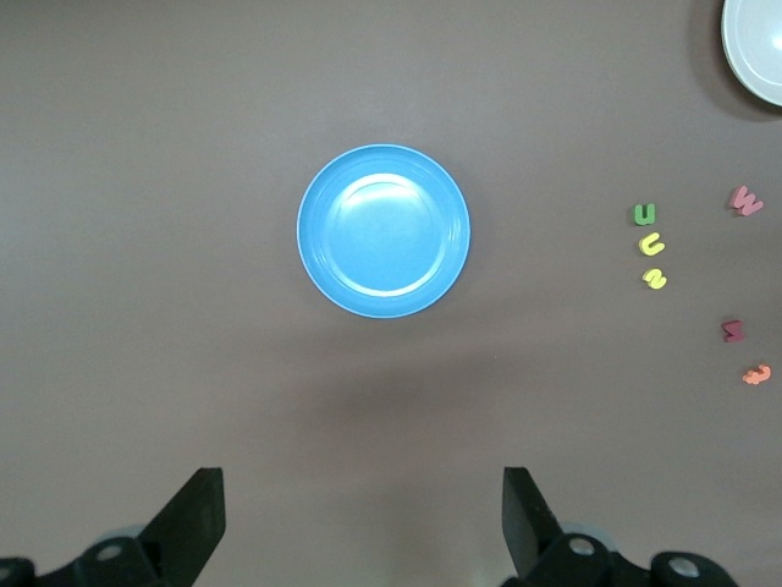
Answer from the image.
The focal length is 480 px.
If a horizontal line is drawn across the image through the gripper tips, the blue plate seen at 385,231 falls above it.
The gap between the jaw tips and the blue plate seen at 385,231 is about 16.4 inches.
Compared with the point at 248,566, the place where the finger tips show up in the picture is higher.
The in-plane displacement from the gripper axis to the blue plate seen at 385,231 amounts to 0.1 inches to the left and 4.2 inches up.
